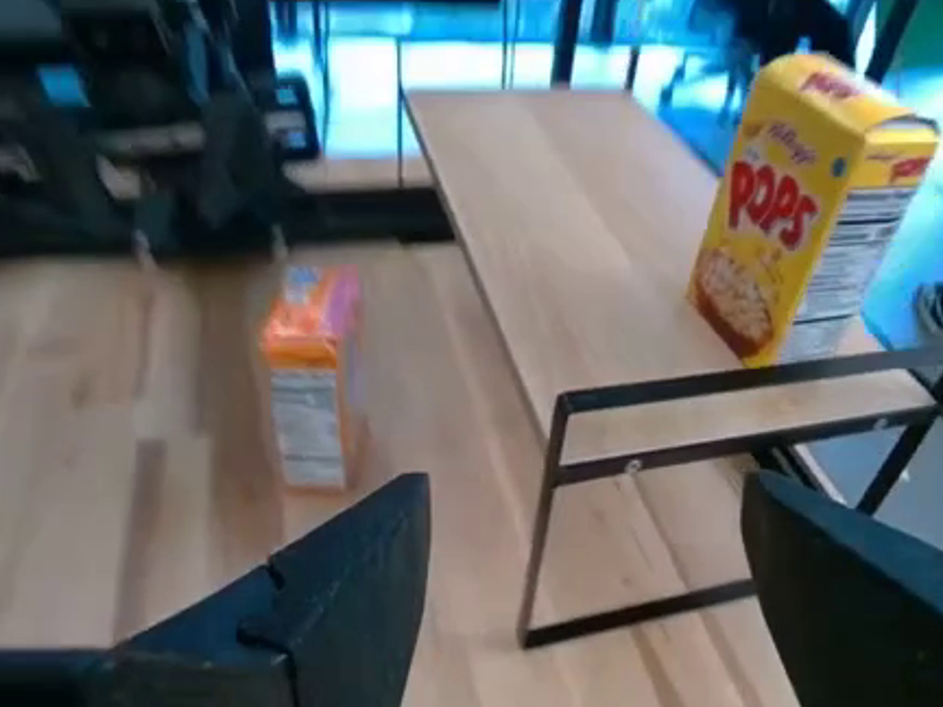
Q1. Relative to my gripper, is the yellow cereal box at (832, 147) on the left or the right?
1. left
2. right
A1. 2

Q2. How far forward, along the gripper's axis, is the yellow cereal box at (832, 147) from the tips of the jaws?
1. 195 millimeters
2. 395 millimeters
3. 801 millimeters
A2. 1

